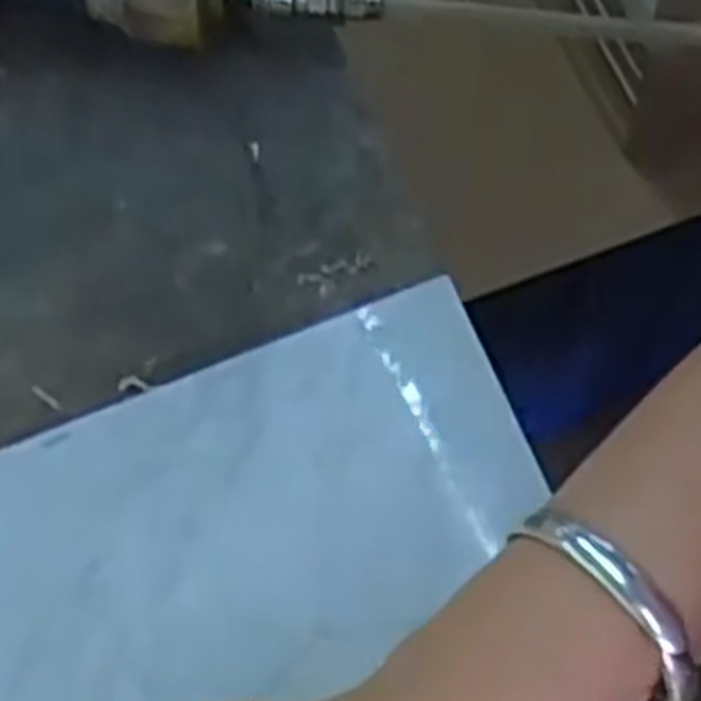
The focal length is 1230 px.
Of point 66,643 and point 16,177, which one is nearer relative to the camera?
point 66,643

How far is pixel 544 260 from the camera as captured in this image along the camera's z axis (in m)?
0.823

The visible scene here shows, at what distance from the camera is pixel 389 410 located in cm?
41.5

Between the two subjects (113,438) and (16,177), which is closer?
(113,438)

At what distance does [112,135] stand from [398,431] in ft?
0.558

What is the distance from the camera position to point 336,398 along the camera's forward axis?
0.420m

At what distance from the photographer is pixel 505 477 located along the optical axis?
405mm

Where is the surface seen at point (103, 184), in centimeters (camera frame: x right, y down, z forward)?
(-9.4, -6.4, 47.6)

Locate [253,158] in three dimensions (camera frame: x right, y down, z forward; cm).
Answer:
(-3.7, -7.3, 47.0)

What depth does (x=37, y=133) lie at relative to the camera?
49.1 centimetres

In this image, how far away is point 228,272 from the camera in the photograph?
1.514ft

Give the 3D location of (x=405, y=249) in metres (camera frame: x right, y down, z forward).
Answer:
(0.021, -0.037, 0.456)

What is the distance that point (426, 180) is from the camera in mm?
773

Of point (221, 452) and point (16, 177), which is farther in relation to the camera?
point (16, 177)

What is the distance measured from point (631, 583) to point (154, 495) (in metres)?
0.184

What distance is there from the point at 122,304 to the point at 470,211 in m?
0.376

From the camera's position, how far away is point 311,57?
1.561 feet

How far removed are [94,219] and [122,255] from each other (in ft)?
0.062

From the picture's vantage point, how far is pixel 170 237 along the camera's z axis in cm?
46.5

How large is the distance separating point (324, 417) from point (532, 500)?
0.075 metres

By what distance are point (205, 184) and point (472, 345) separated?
0.399 ft
